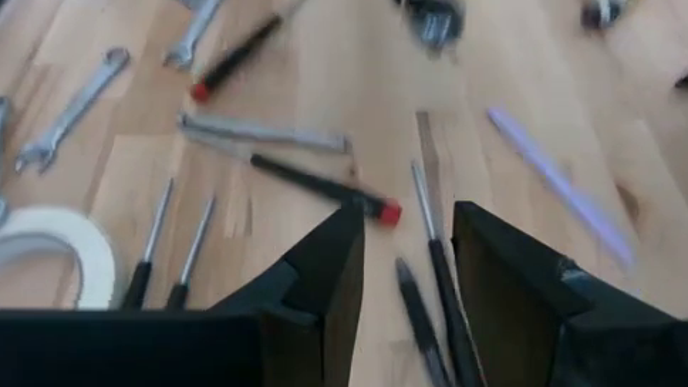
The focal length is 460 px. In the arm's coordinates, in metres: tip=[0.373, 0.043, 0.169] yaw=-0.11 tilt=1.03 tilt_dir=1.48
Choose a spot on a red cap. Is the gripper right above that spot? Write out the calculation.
Red cap: pixel (390, 214)
Spot straight below the gripper: (396, 373)
Error right in the image ≈ -0.001 m
Error up in the image ≈ 0.087 m
Image right, in the arm's axes = (cos(yaw), sin(yaw)) = (cos(-0.11), sin(-0.11)) = (0.994, -0.110)
Image up, in the arm's axes = (-sin(yaw), cos(yaw)) = (0.110, 0.994)
Move = error right × image right + error up × image up = -0.001 × (0.994, -0.110) + 0.087 × (0.110, 0.994) = (0.009, 0.087) m
Goal = tip + move = (0.373, 0.043) + (0.009, 0.087) = (0.382, 0.130) m
Length of the move = √(0.009² + 0.087²) = 0.087 m
Lined up (within 0.02 m)? 0.087 ≥ 0.02, so no
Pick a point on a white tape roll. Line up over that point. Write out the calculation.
White tape roll: pixel (46, 228)
Spot straight below the gripper: (396, 373)
Error right in the image ≈ -0.204 m
Error up in the image ≈ 0.072 m
Image right, in the arm's axes = (cos(yaw), sin(yaw)) = (cos(-0.11), sin(-0.11)) = (0.994, -0.110)
Image up, in the arm's axes = (-sin(yaw), cos(yaw)) = (0.110, 0.994)
Move = error right × image right + error up × image up = -0.204 × (0.994, -0.110) + 0.072 × (0.110, 0.994) = (-0.195, 0.094) m
Goal = tip + move = (0.373, 0.043) + (-0.195, 0.094) = (0.178, 0.137) m
Length of the move = √((-0.195)² + 0.094²) = 0.216 m
Lined up already (within 0.02 m)? 0.216 ≥ 0.02, so no
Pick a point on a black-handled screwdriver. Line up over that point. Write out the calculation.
Black-handled screwdriver: pixel (179, 293)
Spot straight below the gripper: (396, 373)
Error right in the image ≈ -0.122 m
Error up in the image ≈ 0.039 m
Image right, in the arm's axes = (cos(yaw), sin(yaw)) = (cos(-0.11), sin(-0.11)) = (0.994, -0.110)
Image up, in the arm's axes = (-sin(yaw), cos(yaw)) = (0.110, 0.994)
Move = error right × image right + error up × image up = -0.122 × (0.994, -0.110) + 0.039 × (0.110, 0.994) = (-0.117, 0.052) m
Goal = tip + move = (0.373, 0.043) + (-0.117, 0.052) = (0.256, 0.095) m
Length of the move = √((-0.117)² + 0.052²) = 0.128 m
Lined up already (within 0.02 m)? 0.128 ≥ 0.02, so no
